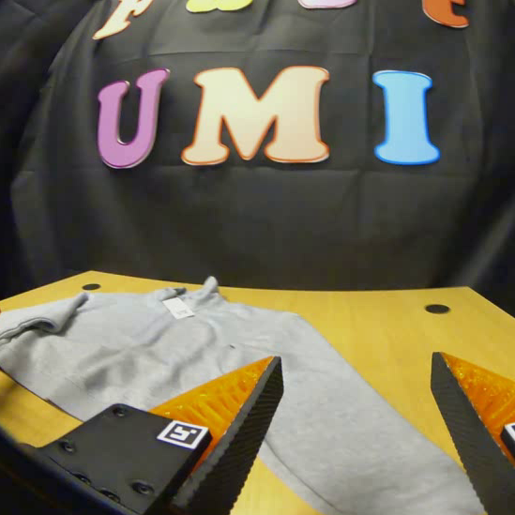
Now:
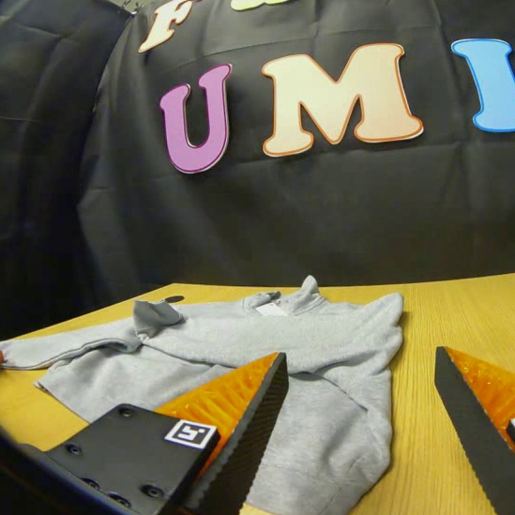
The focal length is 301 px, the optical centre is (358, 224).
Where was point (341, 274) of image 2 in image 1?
[238, 277]
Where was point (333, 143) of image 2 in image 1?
[245, 159]
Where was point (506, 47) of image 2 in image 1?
[426, 82]
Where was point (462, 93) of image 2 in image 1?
[372, 123]
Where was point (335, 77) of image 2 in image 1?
[259, 95]
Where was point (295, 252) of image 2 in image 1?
[198, 253]
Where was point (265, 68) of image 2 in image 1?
[199, 77]
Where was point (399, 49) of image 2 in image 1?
[324, 74]
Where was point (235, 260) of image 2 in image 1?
[148, 255]
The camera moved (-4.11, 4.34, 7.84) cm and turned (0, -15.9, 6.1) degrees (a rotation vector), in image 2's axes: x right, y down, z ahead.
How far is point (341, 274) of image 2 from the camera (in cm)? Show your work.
In image 1: (238, 277)
Lens distortion: too large to triangulate
Depth ≈ 67.8 cm
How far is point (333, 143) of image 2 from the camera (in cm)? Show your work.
In image 1: (245, 159)
Lens distortion: too large to triangulate
Depth ≈ 63.9 cm
